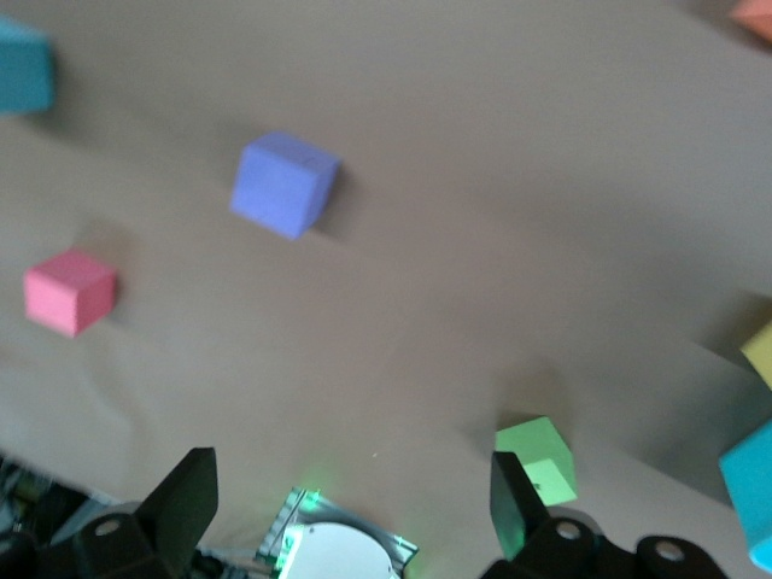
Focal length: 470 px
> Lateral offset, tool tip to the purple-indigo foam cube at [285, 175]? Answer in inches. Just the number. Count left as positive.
+2.7
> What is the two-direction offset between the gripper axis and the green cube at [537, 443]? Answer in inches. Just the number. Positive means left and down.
-6.4, +5.0
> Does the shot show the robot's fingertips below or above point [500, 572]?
above
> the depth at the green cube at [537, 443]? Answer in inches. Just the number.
18.4
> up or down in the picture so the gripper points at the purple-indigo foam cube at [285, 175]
up
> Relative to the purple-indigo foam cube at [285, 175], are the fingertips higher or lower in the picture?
lower
